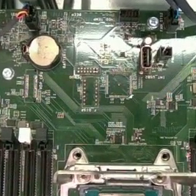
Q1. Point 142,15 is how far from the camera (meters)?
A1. 0.196

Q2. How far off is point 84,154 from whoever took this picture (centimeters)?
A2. 18.3

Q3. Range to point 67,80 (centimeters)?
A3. 19.1

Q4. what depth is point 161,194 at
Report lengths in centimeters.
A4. 17.6

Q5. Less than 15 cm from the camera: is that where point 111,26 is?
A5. No

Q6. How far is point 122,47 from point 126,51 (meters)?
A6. 0.004

